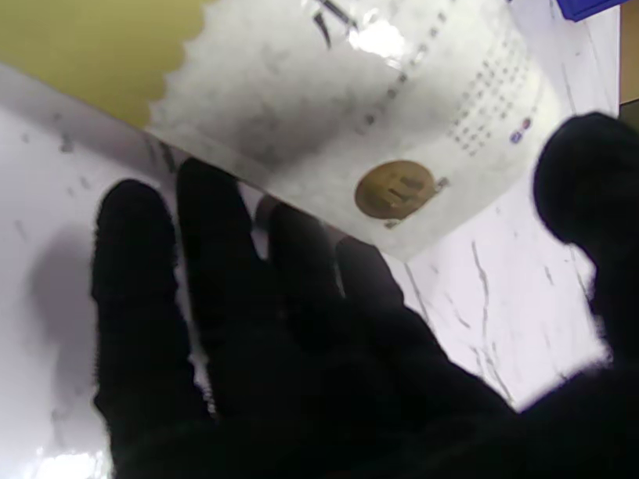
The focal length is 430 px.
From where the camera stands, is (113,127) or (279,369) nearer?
(279,369)

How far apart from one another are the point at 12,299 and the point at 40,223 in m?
0.019

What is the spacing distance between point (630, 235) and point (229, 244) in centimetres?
7.9

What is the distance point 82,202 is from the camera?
0.375 ft

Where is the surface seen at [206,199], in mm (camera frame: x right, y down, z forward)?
(-29, -10, 110)

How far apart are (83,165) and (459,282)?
0.178 metres

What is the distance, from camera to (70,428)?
0.108 m

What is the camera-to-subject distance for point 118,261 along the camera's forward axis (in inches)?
3.49

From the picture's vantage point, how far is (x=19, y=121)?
0.107m

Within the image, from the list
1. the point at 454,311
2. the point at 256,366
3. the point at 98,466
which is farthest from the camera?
the point at 454,311

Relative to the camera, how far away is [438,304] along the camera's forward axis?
208 millimetres

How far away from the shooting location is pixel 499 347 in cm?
24.3

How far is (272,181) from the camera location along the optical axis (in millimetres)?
119

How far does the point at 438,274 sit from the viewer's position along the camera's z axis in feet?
0.691

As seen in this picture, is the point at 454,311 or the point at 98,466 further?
the point at 454,311

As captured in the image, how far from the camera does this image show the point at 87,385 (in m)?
0.111

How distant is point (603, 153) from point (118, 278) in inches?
3.58

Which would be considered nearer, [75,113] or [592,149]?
[592,149]

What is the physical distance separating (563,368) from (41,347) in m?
0.318

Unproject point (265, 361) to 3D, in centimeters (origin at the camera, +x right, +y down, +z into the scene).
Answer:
(-1.0, 2.3, 8.2)

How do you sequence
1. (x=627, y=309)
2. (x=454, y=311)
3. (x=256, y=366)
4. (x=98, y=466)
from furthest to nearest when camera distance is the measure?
(x=454, y=311) > (x=98, y=466) > (x=256, y=366) > (x=627, y=309)

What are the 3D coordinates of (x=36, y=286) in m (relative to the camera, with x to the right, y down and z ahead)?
(-0.068, 0.011, 0.106)
